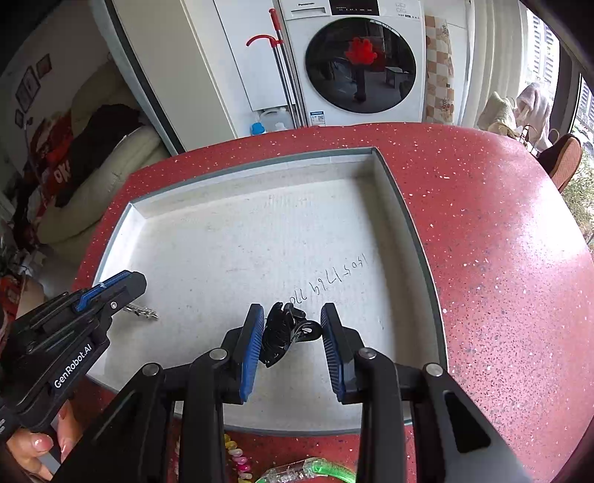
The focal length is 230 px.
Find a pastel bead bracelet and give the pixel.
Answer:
(238, 459)

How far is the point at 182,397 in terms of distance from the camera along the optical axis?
6.2cm

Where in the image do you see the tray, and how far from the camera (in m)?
(408, 223), 0.139 m

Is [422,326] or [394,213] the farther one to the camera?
[394,213]

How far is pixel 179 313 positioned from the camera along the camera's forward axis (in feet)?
0.564

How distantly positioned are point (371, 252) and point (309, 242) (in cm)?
5.0

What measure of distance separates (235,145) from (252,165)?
5.40 inches

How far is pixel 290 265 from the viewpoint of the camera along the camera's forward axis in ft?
0.574

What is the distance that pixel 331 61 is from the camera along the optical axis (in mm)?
709

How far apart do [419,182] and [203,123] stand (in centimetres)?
86.7

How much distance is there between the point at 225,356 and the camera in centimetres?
7.3

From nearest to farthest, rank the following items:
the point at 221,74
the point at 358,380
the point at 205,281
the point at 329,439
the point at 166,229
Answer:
1. the point at 358,380
2. the point at 329,439
3. the point at 205,281
4. the point at 166,229
5. the point at 221,74

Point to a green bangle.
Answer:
(316,470)

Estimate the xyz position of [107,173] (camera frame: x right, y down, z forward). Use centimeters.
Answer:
(-67.8, -29.8, 60.6)

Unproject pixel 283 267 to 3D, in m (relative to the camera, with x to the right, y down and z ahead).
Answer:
(-0.006, 0.010, 0.176)

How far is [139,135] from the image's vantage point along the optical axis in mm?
736

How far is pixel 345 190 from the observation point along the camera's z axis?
207 mm

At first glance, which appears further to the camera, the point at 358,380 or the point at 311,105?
the point at 311,105

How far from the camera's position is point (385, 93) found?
0.800 metres

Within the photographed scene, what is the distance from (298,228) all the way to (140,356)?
0.603ft
